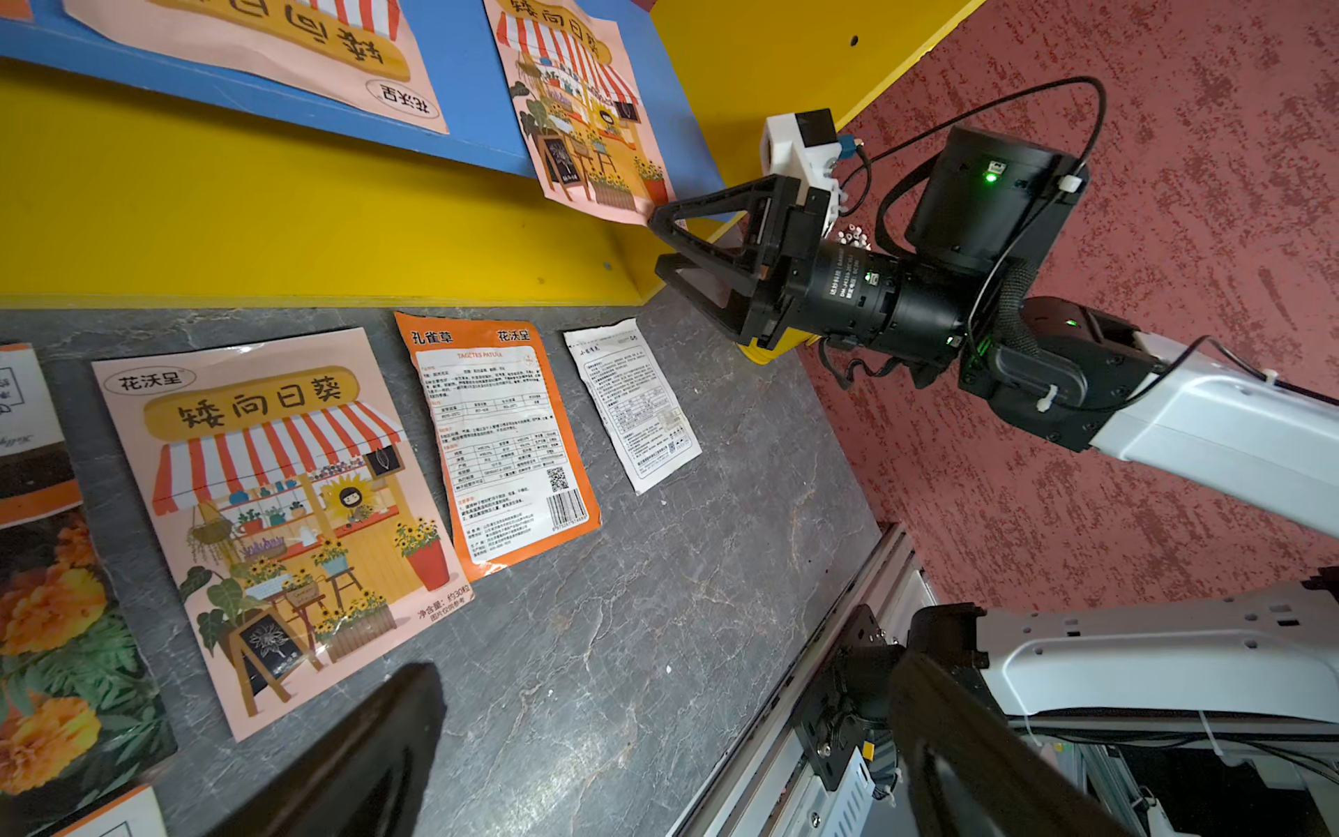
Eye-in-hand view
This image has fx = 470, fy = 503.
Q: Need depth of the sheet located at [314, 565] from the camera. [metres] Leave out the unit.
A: 0.242
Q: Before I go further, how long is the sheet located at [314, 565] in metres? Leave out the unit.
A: 0.173
